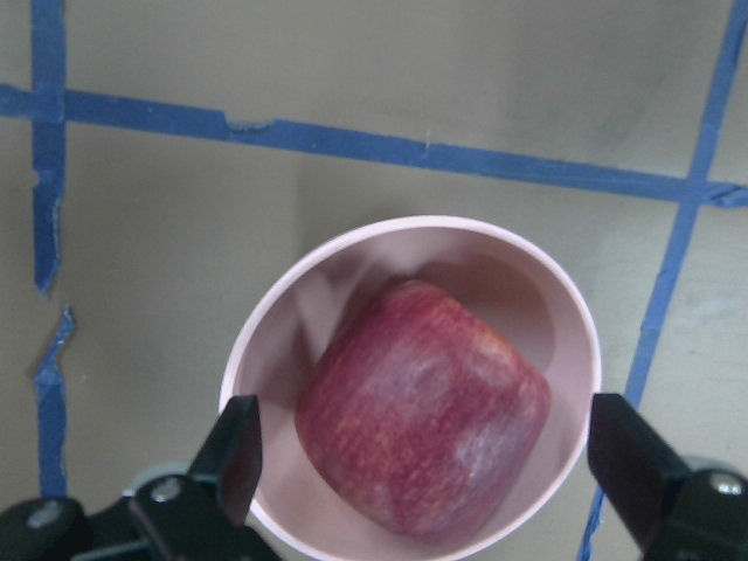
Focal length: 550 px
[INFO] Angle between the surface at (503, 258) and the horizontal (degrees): 74
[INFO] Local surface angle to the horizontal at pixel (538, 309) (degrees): 68
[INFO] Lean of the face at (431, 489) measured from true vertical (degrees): 89
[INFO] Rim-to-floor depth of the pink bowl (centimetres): 5
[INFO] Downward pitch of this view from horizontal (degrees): 71
